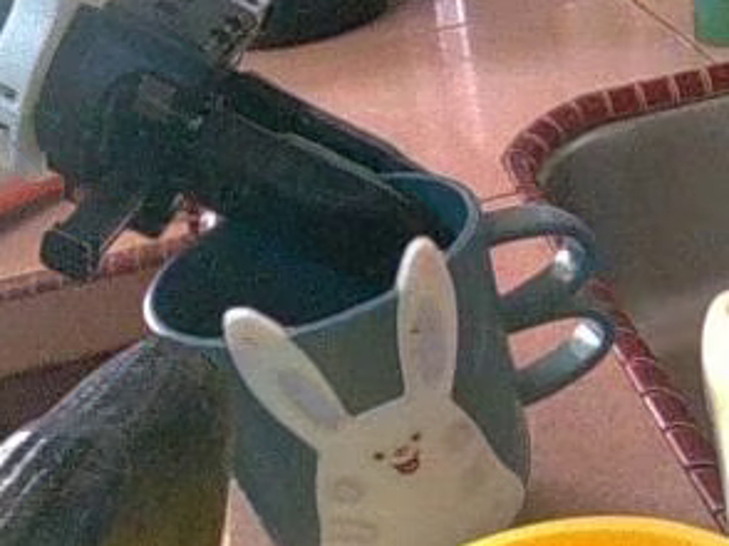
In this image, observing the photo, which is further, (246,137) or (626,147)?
(626,147)

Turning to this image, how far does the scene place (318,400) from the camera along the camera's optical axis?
22.3cm

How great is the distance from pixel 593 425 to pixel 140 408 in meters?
0.254

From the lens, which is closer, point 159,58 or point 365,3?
point 159,58

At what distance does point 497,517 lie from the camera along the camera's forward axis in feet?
0.852

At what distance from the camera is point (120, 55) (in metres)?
0.254

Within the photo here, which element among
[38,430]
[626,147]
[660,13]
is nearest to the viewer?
[38,430]

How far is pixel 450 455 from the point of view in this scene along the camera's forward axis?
24.2cm

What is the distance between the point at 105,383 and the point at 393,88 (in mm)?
564

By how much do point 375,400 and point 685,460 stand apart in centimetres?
12.0

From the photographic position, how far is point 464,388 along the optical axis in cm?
23.8

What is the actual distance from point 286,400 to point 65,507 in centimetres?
15.3

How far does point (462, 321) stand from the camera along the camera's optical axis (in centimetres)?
23.1

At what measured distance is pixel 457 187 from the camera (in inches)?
9.98

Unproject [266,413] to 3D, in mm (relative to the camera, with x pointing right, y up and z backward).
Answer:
(-21, -31, -226)

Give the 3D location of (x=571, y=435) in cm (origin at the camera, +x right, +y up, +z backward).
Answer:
(6.7, -5.2, -31.5)

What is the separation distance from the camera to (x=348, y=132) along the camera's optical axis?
11.14 inches

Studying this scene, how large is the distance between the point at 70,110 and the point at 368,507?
121 mm

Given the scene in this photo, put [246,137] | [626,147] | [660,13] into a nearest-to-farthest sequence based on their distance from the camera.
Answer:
[246,137], [626,147], [660,13]

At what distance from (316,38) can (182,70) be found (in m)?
0.513

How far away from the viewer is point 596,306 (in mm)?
279

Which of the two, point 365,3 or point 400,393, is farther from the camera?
point 365,3

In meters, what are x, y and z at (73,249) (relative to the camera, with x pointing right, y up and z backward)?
(-0.066, 0.005, -0.241)
